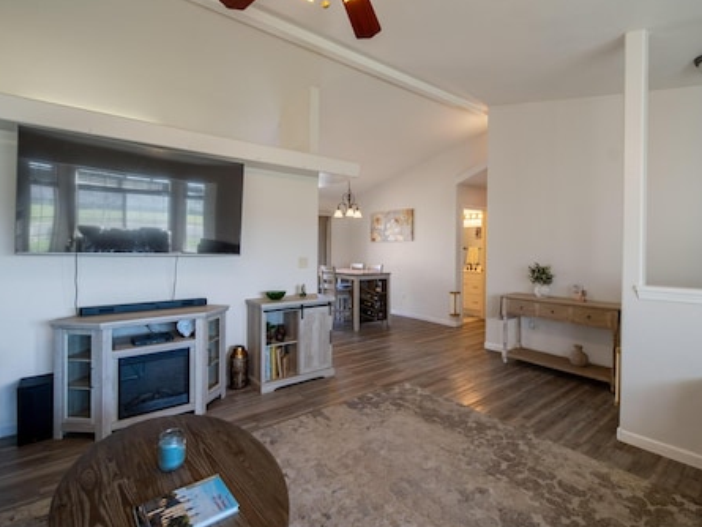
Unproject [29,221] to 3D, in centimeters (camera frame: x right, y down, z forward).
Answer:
(-212, -29, 247)

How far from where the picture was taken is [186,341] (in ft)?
9.33

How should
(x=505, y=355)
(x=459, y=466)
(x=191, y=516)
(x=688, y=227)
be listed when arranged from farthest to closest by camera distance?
(x=505, y=355)
(x=688, y=227)
(x=459, y=466)
(x=191, y=516)

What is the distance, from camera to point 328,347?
3706 millimetres

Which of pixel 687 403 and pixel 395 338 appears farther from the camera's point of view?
pixel 395 338

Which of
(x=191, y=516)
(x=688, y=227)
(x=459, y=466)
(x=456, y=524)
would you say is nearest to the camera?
(x=191, y=516)

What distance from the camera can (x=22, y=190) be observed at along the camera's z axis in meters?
2.44

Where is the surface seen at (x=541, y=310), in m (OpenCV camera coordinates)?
(2.07, 0.49, 3.83)

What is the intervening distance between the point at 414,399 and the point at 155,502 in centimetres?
225

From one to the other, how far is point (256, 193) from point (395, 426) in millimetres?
2467

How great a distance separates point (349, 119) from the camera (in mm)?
4702

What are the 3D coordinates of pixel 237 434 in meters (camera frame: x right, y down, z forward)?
(-0.53, 0.81, 1.77)

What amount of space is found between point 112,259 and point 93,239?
32cm

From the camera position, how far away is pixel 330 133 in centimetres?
504

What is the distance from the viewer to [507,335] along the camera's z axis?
14.2 ft

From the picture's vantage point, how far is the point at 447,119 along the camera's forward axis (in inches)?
195

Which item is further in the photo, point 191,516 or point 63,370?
point 63,370

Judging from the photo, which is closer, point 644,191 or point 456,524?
point 456,524

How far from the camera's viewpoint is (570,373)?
148 inches

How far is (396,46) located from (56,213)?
9.43 ft

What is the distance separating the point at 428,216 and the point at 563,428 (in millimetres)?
4269

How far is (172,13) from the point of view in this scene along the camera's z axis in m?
2.75

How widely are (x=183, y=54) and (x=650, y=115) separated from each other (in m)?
4.37
